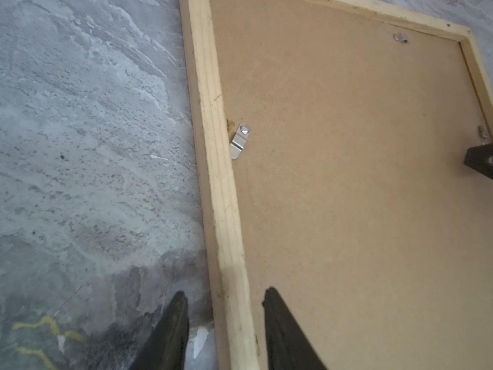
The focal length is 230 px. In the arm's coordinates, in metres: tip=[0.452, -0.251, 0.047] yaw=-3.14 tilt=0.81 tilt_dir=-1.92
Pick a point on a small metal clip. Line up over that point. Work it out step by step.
Small metal clip: pixel (240, 139)
Spot straight below the gripper: (207, 292)
Offset right in the picture ~ 0.018 m
Offset up in the picture ~ 0.079 m
Picture right, in the arm's axes = (cos(yaw), sin(yaw)) = (cos(-3.14), sin(-3.14)) = (-1.000, -0.002)
Picture up, in the arm's axes = (-sin(yaw), cos(yaw)) = (0.002, -1.000)
Move = offset right * picture right + offset up * picture up = 0.018 * (-1.000, -0.002) + 0.079 * (0.002, -1.000) = (-0.018, -0.079) m
Target = tip + move = (0.452, -0.251) + (-0.018, -0.079) = (0.434, -0.330) m
Length of the move = sqrt((-0.018)**2 + (-0.079)**2) = 0.081 m
Already lined up (within 0.02 m)? 0.081 >= 0.02, so no
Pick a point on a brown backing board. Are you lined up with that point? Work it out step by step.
Brown backing board: pixel (384, 239)
Spot straight below the gripper: (207, 292)
Offset right in the picture ~ 0.133 m
Offset up in the picture ~ 0.024 m
Picture right, in the arm's axes = (cos(yaw), sin(yaw)) = (cos(-3.14), sin(-3.14)) = (-1.000, -0.002)
Picture up, in the arm's axes = (-sin(yaw), cos(yaw)) = (0.002, -1.000)
Move = offset right * picture right + offset up * picture up = 0.133 * (-1.000, -0.002) + 0.024 * (0.002, -1.000) = (-0.133, -0.024) m
Target = tip + move = (0.452, -0.251) + (-0.133, -0.024) = (0.319, -0.275) m
Length of the move = sqrt((-0.133)**2 + (-0.024)**2) = 0.135 m
Lined up (within 0.02 m)? 0.135 >= 0.02, so no
